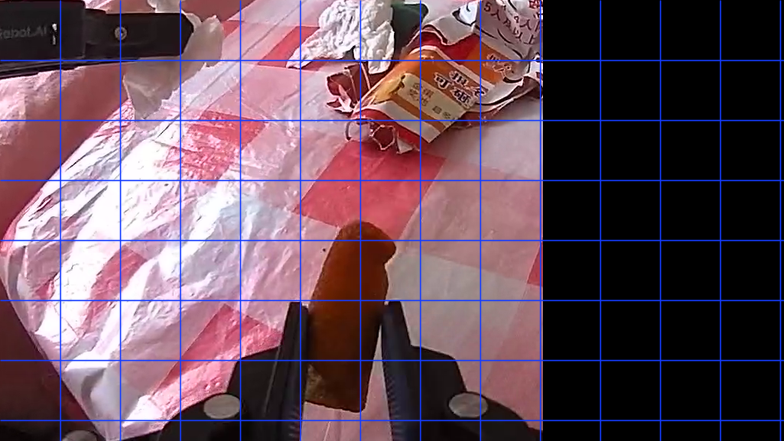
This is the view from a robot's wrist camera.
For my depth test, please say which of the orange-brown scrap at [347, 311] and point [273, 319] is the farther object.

point [273, 319]

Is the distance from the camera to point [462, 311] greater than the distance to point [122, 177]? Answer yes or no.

no

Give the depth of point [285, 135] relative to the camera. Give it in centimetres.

26.5 centimetres

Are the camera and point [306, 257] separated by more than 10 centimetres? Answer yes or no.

yes

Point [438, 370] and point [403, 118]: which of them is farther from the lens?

point [403, 118]

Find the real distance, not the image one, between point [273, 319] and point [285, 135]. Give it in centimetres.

11.6 centimetres

